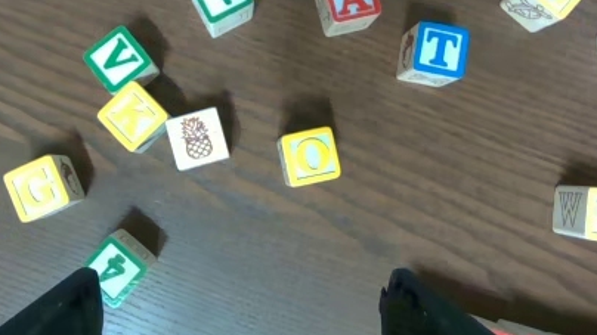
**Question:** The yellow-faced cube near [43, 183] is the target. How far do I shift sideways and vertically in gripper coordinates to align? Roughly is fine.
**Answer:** Move the gripper 11cm to the left and 8cm down.

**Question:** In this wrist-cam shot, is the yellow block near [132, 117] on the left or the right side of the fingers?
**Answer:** Left for the yellow block near [132, 117].

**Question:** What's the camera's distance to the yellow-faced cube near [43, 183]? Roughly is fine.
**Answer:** Its depth is about 27cm.

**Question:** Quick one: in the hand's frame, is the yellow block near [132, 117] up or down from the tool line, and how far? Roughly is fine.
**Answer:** The TCP, moving up or down in the tool frame to center on the yellow block near [132, 117], needs to go 4cm down.

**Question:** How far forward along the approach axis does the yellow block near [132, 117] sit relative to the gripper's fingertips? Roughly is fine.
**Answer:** 18cm in the pointing direction.

